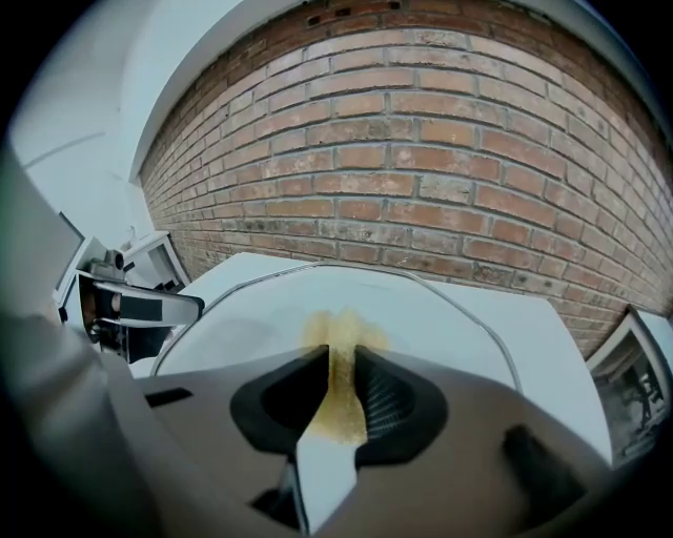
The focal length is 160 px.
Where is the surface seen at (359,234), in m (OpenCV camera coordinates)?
(0.054, -0.088, 0.404)

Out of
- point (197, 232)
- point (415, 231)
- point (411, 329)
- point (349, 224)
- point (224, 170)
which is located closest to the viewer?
point (411, 329)

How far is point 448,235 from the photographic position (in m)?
0.321

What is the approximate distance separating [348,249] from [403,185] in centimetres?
21.4

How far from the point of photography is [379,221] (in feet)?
1.205

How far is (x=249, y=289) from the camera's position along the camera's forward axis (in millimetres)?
293

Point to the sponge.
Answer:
(339, 388)

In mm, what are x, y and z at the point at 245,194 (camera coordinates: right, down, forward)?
(-320, -256, 475)

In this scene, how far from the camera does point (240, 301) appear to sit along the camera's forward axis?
265 mm

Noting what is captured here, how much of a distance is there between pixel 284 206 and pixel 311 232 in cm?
11.6

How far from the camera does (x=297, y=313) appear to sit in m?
0.234

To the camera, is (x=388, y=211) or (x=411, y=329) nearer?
(x=411, y=329)

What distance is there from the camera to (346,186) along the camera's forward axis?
35.2 centimetres

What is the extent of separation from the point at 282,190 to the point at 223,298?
32.7 centimetres

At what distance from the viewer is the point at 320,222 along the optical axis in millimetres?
427

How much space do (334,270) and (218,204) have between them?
614 mm

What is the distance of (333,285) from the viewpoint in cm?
28.6

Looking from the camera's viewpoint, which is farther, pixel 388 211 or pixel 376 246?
pixel 376 246
